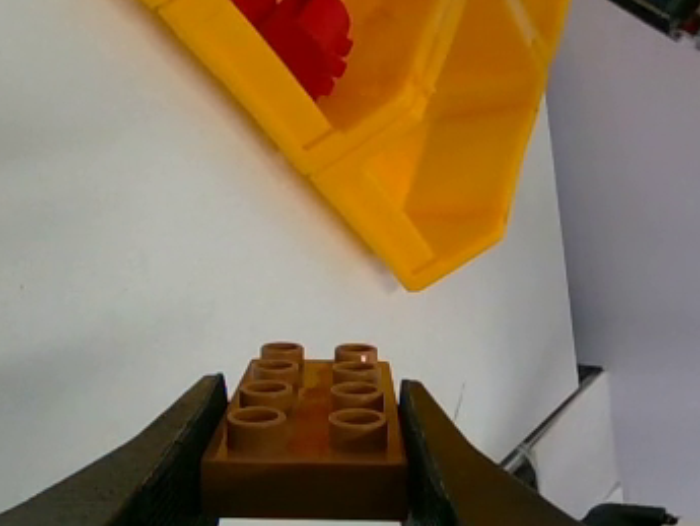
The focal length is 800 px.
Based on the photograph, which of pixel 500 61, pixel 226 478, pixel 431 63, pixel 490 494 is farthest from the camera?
pixel 500 61

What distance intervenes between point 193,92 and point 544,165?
0.423 metres

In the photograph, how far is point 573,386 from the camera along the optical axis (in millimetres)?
782

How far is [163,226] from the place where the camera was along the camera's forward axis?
0.388m

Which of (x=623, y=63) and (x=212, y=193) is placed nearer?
(x=212, y=193)

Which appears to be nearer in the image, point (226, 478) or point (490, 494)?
point (490, 494)

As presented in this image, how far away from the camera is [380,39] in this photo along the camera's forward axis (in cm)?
45.0

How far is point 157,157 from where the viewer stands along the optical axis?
1.264 ft

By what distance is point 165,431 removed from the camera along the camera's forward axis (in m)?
0.112

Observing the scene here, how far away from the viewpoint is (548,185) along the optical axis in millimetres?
742

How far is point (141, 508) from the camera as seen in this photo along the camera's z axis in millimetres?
85

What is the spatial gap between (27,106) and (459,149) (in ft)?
0.990

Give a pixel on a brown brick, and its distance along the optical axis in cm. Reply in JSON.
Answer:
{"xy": [303, 433], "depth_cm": 12.9}

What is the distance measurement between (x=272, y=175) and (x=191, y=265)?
78mm

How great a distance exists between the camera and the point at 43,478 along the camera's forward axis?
0.332 m

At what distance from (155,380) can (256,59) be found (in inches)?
6.36

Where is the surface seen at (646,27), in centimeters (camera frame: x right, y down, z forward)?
(26.1, -20.7, 70.8)

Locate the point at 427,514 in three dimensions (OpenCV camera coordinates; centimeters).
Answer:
(0.8, 2.8, 8.6)
